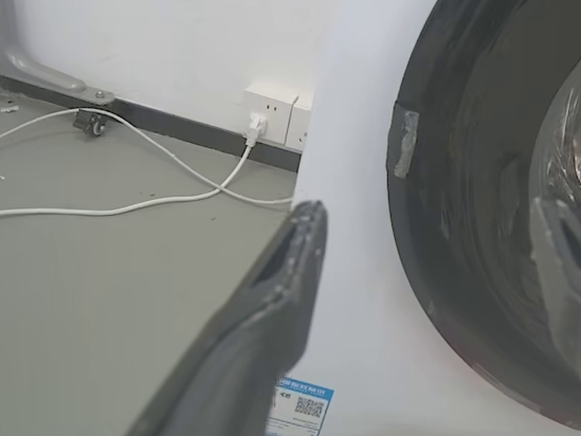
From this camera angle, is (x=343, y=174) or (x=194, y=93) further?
(x=194, y=93)

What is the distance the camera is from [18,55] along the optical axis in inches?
44.71

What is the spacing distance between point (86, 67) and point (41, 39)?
0.09 m

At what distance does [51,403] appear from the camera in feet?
2.26

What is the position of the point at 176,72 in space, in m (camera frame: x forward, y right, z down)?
(1.084, -0.213, -0.283)

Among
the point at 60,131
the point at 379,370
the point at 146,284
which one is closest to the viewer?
the point at 379,370

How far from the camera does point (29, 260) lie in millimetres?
868

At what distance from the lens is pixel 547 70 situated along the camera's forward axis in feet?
0.95

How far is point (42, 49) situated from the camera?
3.734 ft

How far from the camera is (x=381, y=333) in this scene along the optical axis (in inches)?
18.56

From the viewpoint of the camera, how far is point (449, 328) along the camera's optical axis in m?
0.40

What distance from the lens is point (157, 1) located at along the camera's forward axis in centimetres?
100.4

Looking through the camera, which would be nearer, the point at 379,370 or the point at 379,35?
the point at 379,35

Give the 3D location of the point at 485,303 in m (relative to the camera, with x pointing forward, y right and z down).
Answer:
(0.380, 0.145, 0.066)

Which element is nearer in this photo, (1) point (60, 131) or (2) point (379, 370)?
(2) point (379, 370)

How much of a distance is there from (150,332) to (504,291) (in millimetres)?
533

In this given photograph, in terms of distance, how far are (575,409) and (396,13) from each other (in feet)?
1.16

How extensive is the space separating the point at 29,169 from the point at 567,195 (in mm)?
935

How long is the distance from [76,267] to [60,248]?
2.05 inches

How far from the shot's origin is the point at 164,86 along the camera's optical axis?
1.11 m

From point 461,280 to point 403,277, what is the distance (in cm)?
6.3

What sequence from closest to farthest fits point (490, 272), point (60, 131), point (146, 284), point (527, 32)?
point (527, 32) < point (490, 272) < point (146, 284) < point (60, 131)

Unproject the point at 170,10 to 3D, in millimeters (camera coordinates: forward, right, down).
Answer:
(1006, -211, -377)
